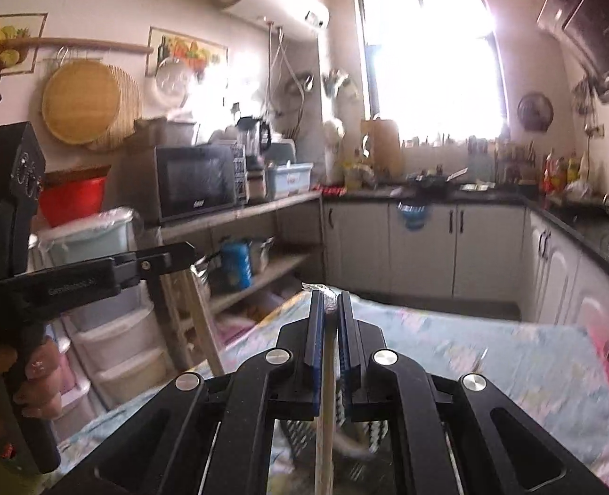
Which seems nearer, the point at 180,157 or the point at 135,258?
the point at 135,258

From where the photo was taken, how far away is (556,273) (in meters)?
0.76

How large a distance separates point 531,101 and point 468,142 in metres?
0.61

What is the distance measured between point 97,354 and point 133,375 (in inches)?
6.05

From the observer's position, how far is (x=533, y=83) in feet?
4.33

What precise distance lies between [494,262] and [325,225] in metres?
1.09

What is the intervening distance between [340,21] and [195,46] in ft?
4.59

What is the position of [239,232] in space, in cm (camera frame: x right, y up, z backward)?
(-40.4, 9.0, -176.6)

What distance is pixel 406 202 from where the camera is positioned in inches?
60.91

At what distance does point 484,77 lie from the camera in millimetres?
1597

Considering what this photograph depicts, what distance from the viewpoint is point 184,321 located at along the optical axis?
99.8 centimetres

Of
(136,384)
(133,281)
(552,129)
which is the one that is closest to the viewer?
(133,281)

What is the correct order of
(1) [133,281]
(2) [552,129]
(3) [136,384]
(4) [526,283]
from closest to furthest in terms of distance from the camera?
(1) [133,281], (3) [136,384], (4) [526,283], (2) [552,129]

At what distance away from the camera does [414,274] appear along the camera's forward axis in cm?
168.3

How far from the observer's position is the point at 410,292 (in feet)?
5.67

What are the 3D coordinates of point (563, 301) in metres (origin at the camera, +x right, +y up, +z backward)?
(0.847, -0.200, -0.657)

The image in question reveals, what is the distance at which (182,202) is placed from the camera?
3.234ft

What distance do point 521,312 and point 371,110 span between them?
6.147 ft

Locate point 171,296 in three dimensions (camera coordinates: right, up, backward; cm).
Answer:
(-47.5, -17.9, -94.3)

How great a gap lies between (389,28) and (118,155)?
7.444 ft

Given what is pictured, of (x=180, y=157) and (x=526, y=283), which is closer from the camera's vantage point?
(x=180, y=157)

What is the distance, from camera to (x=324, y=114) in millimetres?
1978

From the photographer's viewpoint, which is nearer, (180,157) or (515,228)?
(180,157)
